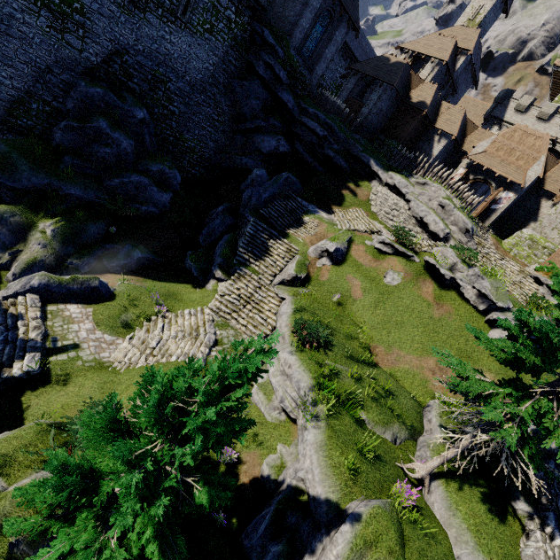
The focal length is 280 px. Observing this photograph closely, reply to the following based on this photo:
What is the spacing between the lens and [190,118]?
23.0 meters

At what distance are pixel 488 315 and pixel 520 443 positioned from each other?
10.9 metres

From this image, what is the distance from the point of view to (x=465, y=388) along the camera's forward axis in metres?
7.50

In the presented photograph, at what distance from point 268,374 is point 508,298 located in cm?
1490

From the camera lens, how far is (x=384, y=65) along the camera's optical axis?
30.7 metres

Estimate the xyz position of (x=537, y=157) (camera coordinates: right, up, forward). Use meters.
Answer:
(23.85, 11.38, 26.28)

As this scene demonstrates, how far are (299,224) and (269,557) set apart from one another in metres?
19.1

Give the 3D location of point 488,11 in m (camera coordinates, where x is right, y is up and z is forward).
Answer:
(25.48, 32.87, 34.57)

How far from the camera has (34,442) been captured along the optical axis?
8.28 meters

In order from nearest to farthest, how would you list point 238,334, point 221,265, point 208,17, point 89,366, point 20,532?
point 20,532, point 89,366, point 238,334, point 221,265, point 208,17

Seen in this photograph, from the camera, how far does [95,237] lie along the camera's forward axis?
18091mm

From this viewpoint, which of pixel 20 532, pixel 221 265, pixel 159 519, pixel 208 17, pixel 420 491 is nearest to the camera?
pixel 159 519

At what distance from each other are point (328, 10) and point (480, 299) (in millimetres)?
26296

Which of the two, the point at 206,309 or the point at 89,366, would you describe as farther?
the point at 206,309

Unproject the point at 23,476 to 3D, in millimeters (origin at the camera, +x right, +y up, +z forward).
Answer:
(-6883, -5261, 7613)

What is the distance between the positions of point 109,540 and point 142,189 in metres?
19.4

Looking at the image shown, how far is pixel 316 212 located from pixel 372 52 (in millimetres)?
35928

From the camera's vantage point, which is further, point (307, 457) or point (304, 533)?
point (307, 457)

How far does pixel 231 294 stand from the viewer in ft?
53.9

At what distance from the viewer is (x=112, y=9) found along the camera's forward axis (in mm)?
16956

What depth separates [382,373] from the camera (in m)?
13.8

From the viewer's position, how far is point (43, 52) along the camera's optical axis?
16.6 metres

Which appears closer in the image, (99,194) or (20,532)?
(20,532)
